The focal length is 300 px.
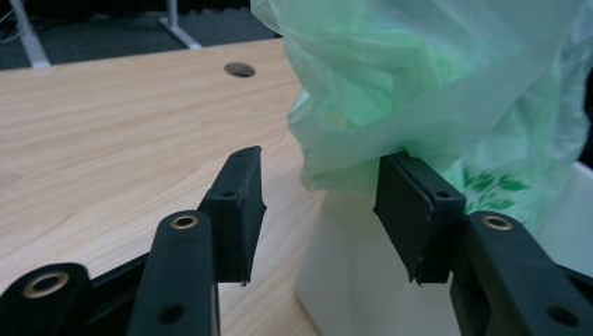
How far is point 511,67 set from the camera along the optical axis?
79mm

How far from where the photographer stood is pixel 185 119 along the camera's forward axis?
0.365m

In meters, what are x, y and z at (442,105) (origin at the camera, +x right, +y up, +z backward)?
(0.041, 0.017, -0.084)

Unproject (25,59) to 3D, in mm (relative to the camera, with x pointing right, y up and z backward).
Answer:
(-1280, 514, -1426)

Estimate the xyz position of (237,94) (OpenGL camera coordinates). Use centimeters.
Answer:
(-8.5, 10.5, -43.1)

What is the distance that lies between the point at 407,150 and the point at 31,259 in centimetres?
26.5

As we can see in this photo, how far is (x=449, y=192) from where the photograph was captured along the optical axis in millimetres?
76

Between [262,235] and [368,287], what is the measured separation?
0.131 m

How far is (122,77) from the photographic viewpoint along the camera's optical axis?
1.308 feet

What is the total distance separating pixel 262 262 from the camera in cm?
25.5

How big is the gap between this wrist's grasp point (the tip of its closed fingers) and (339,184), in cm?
1.8

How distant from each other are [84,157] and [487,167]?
1.081ft

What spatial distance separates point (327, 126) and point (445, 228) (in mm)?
52

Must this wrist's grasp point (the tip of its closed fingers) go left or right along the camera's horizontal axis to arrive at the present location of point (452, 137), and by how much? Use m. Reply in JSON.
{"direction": "right", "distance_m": 0.037}

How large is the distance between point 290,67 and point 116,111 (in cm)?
28.7

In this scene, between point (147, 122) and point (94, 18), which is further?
point (94, 18)

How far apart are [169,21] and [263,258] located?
208.8 cm

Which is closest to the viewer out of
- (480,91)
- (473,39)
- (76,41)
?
(480,91)

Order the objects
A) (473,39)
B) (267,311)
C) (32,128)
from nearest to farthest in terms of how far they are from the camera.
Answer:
1. (473,39)
2. (267,311)
3. (32,128)

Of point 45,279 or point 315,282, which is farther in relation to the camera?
point 315,282

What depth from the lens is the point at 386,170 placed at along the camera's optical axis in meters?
0.099

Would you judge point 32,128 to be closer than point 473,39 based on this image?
No

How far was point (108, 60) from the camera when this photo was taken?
41.9cm

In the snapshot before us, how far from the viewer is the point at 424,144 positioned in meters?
0.094

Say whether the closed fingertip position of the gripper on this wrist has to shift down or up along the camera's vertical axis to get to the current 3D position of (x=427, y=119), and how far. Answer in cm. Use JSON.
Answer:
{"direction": "up", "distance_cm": 2.2}

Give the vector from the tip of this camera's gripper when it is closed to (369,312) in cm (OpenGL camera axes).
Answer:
(3.1, -7.2, -5.3)

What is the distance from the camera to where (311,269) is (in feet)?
0.670
